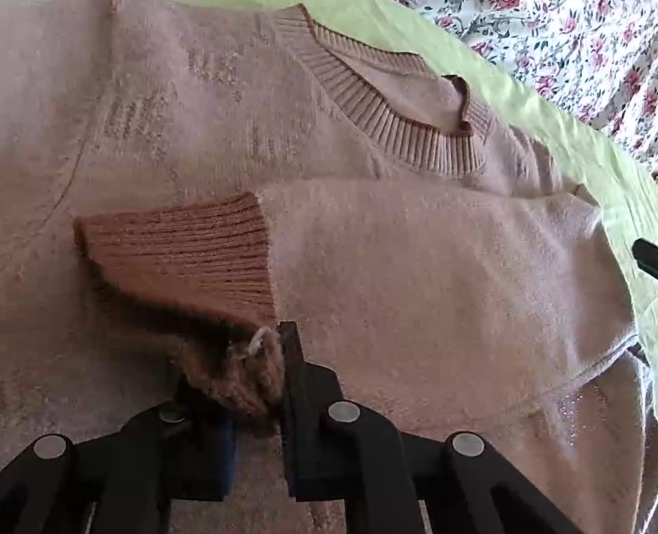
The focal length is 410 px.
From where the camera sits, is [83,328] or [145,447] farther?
[83,328]

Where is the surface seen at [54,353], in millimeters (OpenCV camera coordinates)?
(-77, 27, 96)

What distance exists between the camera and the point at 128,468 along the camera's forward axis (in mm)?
61

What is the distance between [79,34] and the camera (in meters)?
0.132

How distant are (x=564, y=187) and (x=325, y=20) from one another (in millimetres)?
286

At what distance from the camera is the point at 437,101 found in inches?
10.61

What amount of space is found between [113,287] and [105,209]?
30 mm

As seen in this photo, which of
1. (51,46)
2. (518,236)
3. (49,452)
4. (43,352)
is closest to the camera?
(49,452)

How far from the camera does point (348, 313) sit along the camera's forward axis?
16.1 centimetres

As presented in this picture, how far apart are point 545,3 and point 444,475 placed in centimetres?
53.6

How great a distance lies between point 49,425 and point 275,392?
2.60 inches

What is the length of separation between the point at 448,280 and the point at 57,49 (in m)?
0.214

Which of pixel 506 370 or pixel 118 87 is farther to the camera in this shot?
pixel 506 370

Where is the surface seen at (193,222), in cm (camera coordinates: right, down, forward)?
(-4.6, -1.5, 13.3)

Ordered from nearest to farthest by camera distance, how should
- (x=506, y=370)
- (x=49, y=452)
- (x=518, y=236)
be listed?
(x=49, y=452), (x=506, y=370), (x=518, y=236)

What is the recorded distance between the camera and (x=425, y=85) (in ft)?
0.882

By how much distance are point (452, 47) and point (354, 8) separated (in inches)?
5.50

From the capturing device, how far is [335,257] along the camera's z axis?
0.169 metres

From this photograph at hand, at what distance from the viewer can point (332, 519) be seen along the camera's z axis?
0.117 meters

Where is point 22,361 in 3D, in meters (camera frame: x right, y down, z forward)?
(-0.083, 0.029, 0.088)

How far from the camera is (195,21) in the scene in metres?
0.174

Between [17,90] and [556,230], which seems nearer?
[17,90]

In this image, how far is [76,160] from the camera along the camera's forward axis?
0.121m
